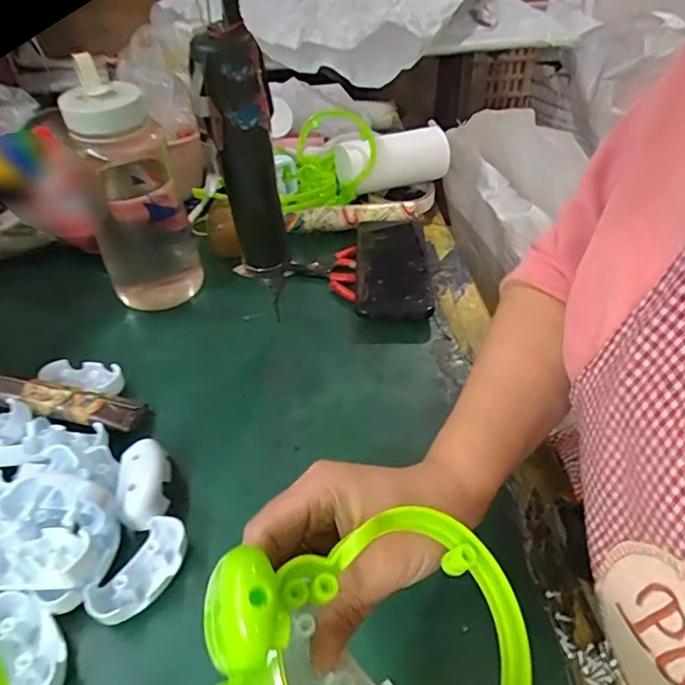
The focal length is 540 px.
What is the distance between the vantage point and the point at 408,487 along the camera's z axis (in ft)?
0.852

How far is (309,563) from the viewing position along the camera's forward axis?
211 millimetres

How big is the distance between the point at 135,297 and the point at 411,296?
27.5 cm

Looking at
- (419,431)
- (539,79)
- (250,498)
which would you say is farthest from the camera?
(539,79)

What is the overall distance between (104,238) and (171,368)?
144 millimetres

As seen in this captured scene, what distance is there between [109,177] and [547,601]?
18.47 inches

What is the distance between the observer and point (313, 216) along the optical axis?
24.07 inches

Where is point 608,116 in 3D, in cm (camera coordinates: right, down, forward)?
(45.3, -38.5, 91.3)

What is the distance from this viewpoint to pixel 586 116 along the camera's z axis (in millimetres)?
974

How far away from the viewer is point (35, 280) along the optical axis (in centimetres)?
54.5

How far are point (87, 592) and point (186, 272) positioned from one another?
1.046 feet

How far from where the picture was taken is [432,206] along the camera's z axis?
0.686 m

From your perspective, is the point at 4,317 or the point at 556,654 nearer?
the point at 556,654

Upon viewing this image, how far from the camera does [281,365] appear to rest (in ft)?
1.594

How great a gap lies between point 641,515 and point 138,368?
1.306 feet

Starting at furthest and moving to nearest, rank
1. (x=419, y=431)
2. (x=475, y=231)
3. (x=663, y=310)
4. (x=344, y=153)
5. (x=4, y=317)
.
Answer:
(x=475, y=231) → (x=344, y=153) → (x=4, y=317) → (x=419, y=431) → (x=663, y=310)

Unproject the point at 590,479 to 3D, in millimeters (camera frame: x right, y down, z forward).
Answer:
(122, 68, 265)

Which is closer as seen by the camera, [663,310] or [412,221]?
[663,310]

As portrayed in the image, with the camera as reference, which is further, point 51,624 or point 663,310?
point 51,624

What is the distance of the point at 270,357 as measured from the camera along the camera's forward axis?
1.615ft

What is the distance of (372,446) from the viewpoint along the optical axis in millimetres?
422

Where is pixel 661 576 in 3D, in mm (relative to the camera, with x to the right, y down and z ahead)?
(133, 98, 223)

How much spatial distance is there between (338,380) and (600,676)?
27.2 cm
